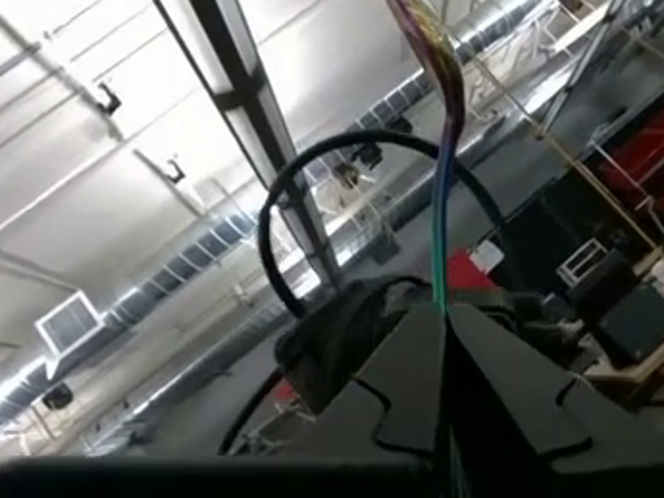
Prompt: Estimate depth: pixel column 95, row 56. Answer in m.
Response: ~2.67 meters

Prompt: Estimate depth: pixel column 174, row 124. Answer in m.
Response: ~3.31 meters

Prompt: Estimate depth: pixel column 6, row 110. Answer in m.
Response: ~2.61 meters

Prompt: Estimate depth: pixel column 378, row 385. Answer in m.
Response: ~0.07 meters

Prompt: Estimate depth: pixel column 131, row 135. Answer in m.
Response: ~3.15 meters

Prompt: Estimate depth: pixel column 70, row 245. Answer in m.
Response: ~3.60 meters

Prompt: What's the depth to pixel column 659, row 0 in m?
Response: ~4.48 meters

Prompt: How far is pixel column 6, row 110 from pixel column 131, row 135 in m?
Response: ~0.64 meters

